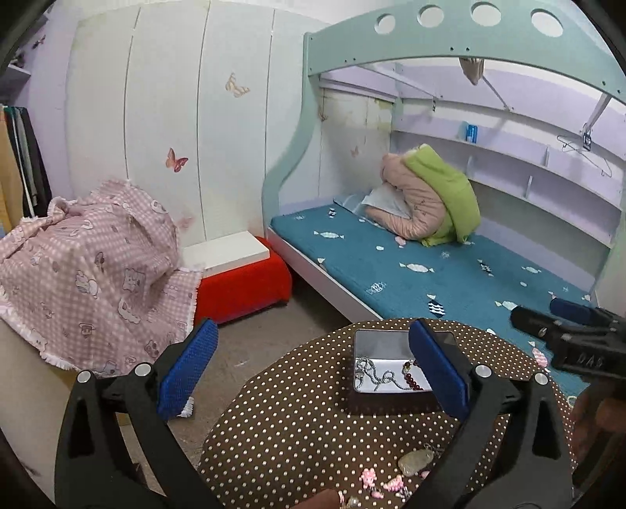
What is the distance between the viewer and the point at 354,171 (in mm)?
1745

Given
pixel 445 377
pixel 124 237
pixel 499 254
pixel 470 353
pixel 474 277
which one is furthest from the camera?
pixel 499 254

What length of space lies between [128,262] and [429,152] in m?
1.555

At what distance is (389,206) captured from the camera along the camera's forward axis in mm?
1395

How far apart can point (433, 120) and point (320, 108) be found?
890 millimetres

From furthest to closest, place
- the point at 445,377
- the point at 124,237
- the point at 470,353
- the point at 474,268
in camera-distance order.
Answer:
the point at 474,268, the point at 124,237, the point at 470,353, the point at 445,377

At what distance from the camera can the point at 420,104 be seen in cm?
151.6

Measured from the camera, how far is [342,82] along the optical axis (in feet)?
4.291

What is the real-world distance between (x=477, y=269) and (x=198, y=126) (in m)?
1.646

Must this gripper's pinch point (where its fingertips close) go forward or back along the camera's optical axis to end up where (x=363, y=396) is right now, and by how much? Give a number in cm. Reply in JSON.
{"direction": "forward", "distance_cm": 8.8}

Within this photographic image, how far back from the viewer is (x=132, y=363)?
0.471 m

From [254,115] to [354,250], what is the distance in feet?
3.039

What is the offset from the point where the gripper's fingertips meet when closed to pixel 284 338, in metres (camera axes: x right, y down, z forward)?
(-0.151, 0.423, 1.077)

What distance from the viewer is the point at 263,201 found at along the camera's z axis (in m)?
1.427

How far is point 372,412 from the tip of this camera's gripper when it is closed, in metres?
0.207

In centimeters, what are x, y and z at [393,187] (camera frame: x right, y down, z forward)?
(49.8, -40.1, 140.0)

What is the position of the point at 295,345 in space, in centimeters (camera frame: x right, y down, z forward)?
(-9.2, 48.1, 117.9)

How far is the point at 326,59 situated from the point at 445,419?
4.919 feet

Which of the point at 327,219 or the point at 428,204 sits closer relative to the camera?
the point at 428,204

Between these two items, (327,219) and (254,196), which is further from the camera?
(327,219)

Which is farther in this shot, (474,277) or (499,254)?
(499,254)

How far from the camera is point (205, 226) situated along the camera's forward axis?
1.290 metres

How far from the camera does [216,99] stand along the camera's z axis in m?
1.005

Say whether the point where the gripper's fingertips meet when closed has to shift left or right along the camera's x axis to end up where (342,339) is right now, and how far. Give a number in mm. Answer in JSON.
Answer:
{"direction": "right", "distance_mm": 46}

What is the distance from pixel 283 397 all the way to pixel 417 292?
789mm

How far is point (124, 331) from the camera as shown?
0.459 meters

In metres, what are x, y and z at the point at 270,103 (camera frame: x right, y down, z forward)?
(-0.246, -0.853, 1.176)
